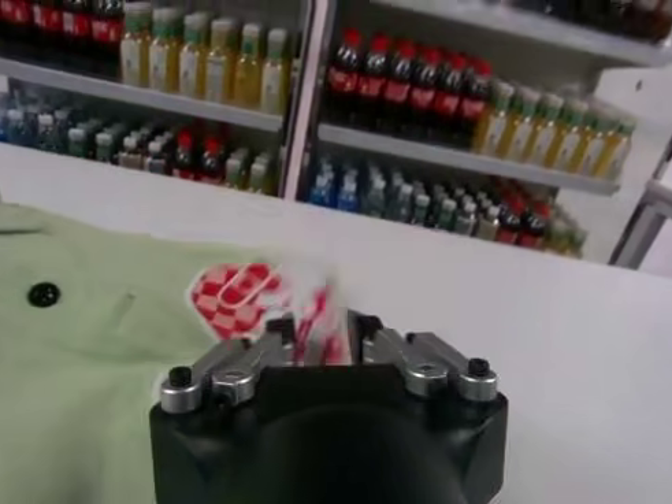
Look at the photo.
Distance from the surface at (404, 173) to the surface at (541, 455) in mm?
A straight line from the surface at (541, 455) to the surface at (404, 173) would be 1316 mm long.
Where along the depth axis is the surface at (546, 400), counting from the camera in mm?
Looking through the camera, the surface at (546, 400) is about 276 mm away.
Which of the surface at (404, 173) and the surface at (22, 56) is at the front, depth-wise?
The nearer to the camera, of the surface at (404, 173) and the surface at (22, 56), is the surface at (22, 56).
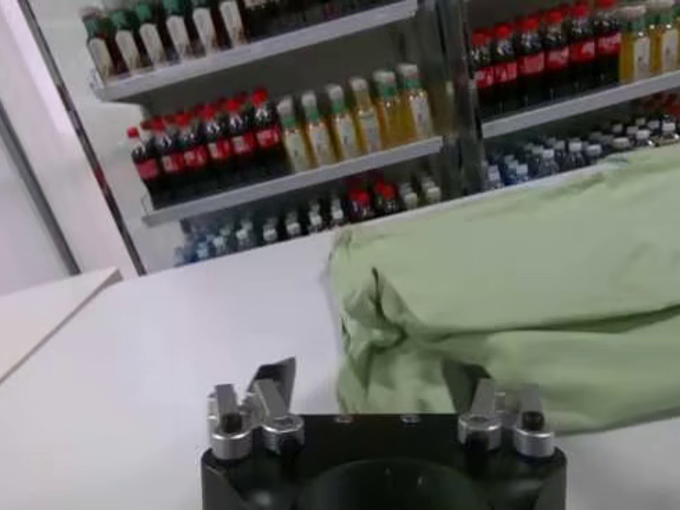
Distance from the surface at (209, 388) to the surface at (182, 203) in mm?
A straight line from the surface at (182, 203) to the surface at (209, 388) would be 1106 mm long.
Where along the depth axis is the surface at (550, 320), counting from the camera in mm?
Looking through the camera, the surface at (550, 320) is about 279 mm away.
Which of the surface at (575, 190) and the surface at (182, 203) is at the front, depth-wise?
The nearer to the camera, of the surface at (575, 190) and the surface at (182, 203), is the surface at (575, 190).
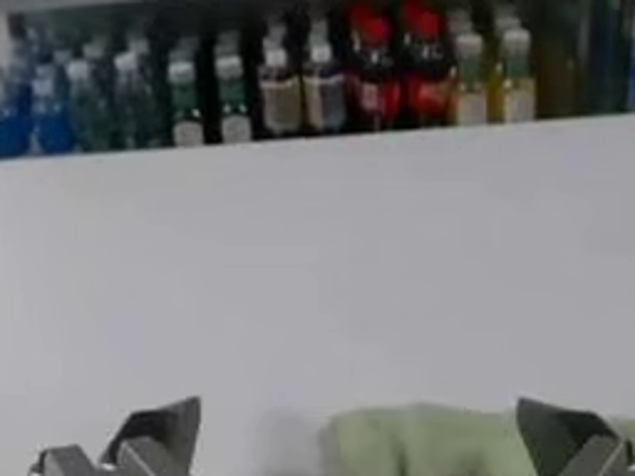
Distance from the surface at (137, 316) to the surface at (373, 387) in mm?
A straight line from the surface at (373, 387) to the surface at (137, 316) would be 96 mm long.
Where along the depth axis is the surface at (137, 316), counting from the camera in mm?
Looking through the camera, the surface at (137, 316) is about 301 mm away.
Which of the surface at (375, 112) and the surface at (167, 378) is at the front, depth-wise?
The nearer to the camera, of the surface at (375, 112) and the surface at (167, 378), is the surface at (167, 378).
